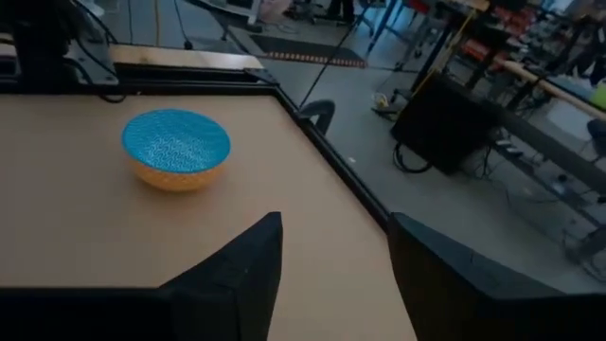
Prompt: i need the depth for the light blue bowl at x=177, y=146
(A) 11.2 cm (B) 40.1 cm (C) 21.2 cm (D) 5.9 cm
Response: (B)

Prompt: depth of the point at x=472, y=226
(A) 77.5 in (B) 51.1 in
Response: (A)

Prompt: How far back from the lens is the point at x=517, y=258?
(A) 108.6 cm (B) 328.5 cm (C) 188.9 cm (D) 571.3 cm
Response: (C)

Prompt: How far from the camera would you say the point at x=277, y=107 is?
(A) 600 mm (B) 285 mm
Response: (A)

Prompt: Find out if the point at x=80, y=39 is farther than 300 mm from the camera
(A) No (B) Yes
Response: (B)

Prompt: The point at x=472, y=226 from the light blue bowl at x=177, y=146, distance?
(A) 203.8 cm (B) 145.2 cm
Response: (A)

